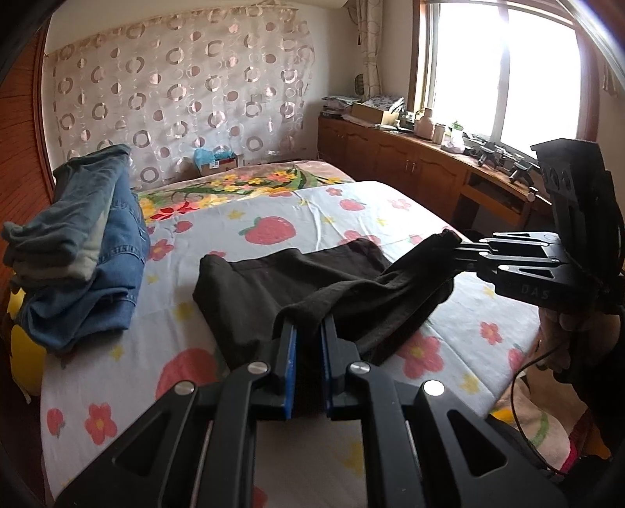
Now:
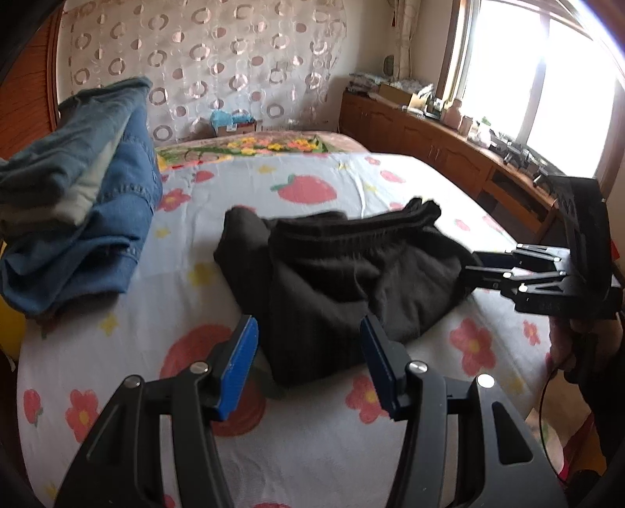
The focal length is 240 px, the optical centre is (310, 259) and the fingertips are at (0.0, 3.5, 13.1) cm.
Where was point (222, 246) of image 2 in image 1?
[198, 288]
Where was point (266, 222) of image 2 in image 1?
[232, 265]
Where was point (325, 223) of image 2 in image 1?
[278, 261]
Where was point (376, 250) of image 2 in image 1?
[326, 278]
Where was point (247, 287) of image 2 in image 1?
[216, 318]
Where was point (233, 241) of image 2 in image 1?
[206, 283]
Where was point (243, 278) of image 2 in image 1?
[214, 312]
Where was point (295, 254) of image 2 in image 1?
[255, 290]
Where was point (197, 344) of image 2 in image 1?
[183, 363]
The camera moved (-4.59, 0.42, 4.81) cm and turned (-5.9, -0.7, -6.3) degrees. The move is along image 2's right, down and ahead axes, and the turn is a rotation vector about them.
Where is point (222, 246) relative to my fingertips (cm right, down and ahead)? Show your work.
In image 1: (198, 288)
Lens distortion: too large to triangulate
Depth ≈ 19.5 cm
Right of the camera ≈ -7.5 cm
Down from the camera ≈ -1.1 cm
Offset = (right, down, depth) - fingertips = (-7.5, -1.1, 19.5) - (0.0, 3.5, 13.1) = (-7.5, -4.6, 6.4) cm
If I closed now, would that point be between the fingertips? no
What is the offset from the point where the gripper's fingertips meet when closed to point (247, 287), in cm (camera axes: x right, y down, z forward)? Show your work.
In image 1: (216, 318)
Lens distortion: too large to triangulate
Depth ≈ 17.0 cm
Right of the camera = (x - centre x) * depth / focal length = (247 - 310) * 17.0 / 240 = -4.5 cm
Down from the camera = (y - centre y) * depth / focal length = (287 - 259) * 17.0 / 240 = 2.0 cm
Offset = (right, down, depth) - fingertips = (-4.5, 2.0, 17.0) - (0.0, 3.5, 13.1) = (-4.5, -1.5, 3.9) cm
If I closed now, would that point be between the fingertips? no
